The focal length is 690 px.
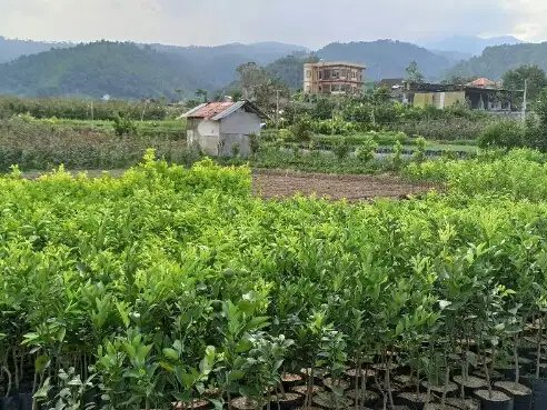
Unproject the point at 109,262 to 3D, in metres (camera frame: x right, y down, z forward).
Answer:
(-0.90, 0.32, 3.84)

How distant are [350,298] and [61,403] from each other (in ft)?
4.77

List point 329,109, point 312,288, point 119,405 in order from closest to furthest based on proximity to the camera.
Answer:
1. point 119,405
2. point 312,288
3. point 329,109

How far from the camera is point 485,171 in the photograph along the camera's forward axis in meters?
12.3

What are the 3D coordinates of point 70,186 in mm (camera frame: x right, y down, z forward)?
(-2342, -218, 8047)

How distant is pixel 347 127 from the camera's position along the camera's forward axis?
39624 millimetres

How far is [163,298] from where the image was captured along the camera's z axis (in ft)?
10.6

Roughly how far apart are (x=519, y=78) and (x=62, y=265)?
67.5 metres

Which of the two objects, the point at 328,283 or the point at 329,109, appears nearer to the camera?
the point at 328,283

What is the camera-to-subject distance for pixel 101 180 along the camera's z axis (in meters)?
8.79

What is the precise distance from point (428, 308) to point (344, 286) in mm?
460

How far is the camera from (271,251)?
4.16 metres

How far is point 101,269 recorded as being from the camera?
373 cm

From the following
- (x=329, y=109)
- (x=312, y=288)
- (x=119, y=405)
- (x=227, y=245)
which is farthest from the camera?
(x=329, y=109)

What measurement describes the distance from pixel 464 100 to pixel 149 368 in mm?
54685

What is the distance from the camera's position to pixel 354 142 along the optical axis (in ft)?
111

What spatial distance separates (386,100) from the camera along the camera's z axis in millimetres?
53927

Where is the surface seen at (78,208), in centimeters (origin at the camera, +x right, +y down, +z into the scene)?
(-177, 3, 631)

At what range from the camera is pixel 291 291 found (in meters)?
3.49

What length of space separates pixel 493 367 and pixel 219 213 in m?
2.99

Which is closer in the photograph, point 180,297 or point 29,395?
point 180,297

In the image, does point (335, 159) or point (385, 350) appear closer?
point (385, 350)

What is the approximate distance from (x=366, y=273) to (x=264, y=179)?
15300 mm
